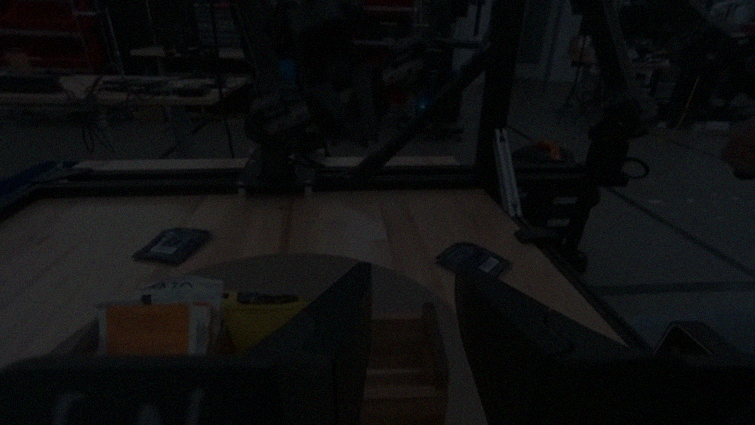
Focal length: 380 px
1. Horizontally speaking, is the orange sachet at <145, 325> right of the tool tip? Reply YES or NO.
NO
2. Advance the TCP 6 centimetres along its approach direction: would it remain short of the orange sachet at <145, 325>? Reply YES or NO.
YES
